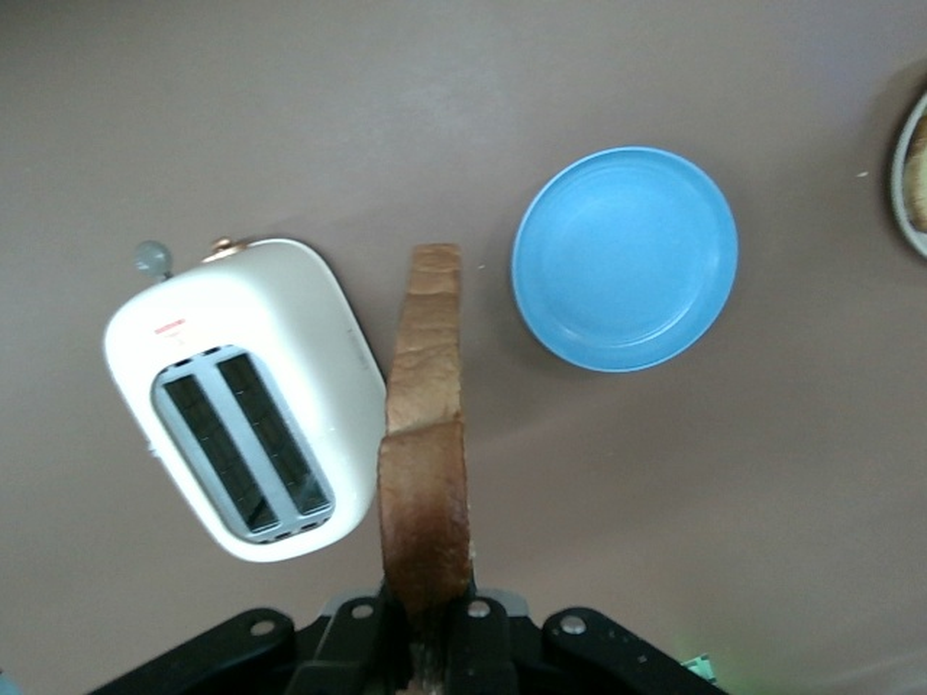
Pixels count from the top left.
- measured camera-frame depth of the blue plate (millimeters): 508
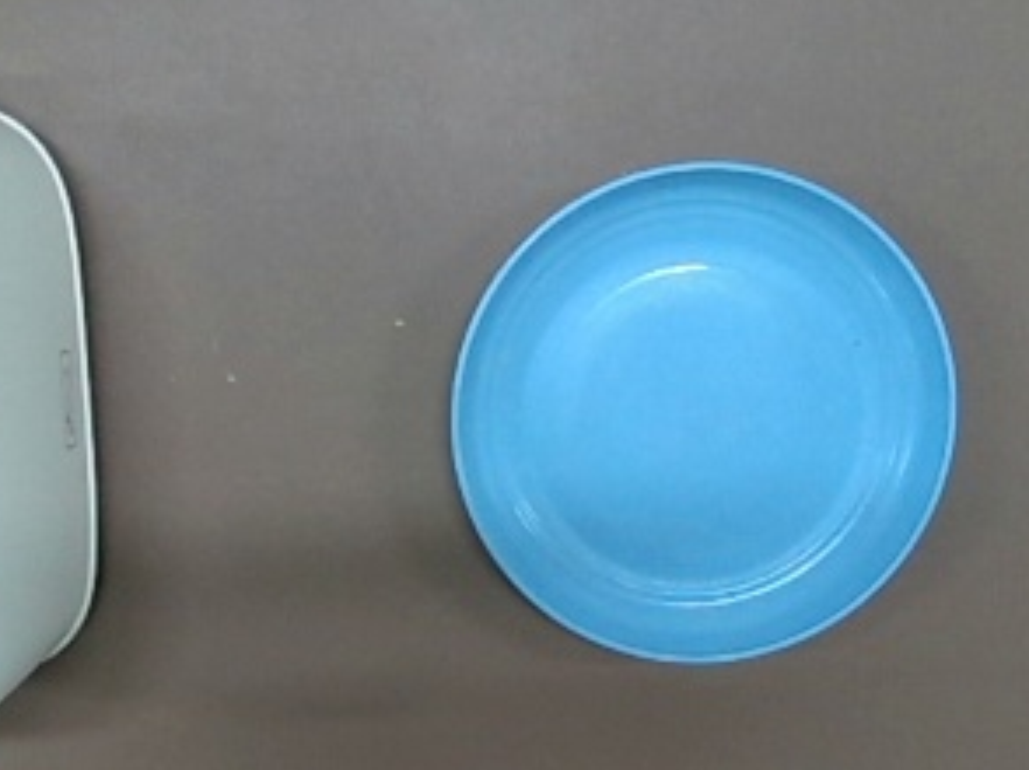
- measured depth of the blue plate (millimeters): 550
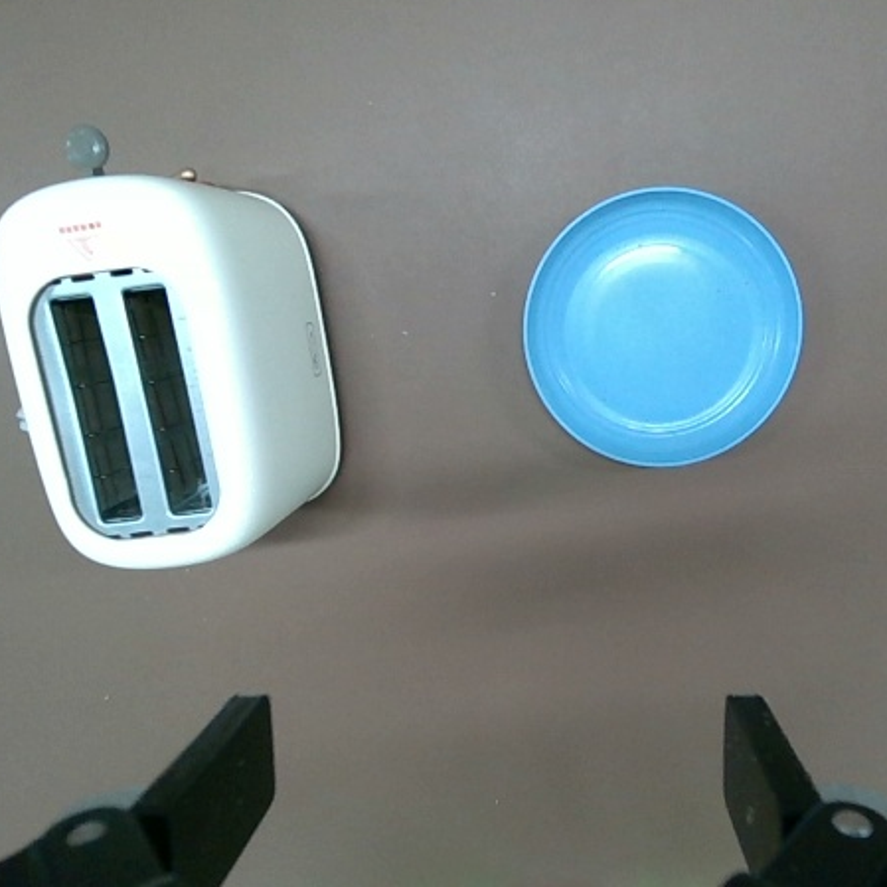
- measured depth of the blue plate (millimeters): 559
